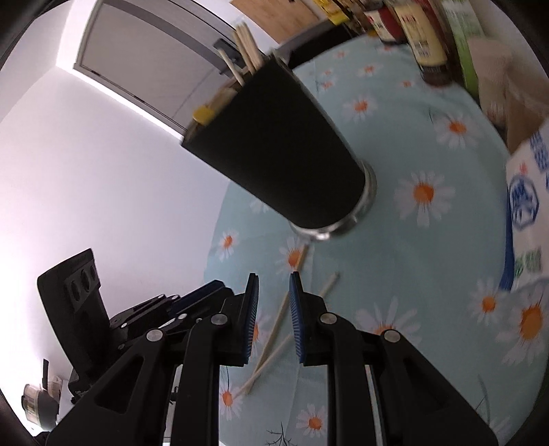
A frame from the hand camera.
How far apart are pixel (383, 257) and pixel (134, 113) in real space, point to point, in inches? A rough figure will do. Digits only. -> 70
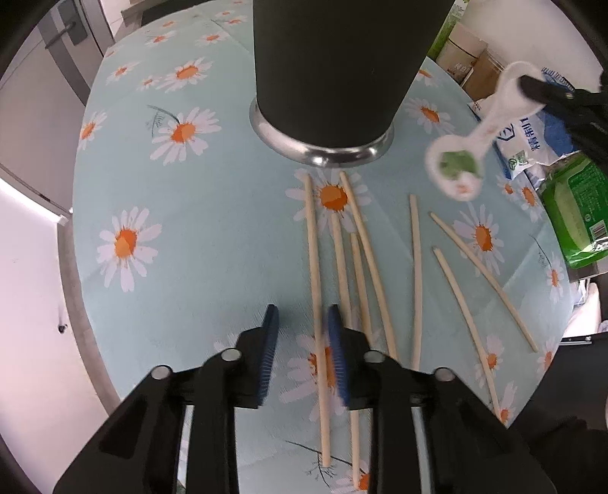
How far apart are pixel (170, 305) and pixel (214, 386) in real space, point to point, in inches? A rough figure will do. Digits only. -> 3
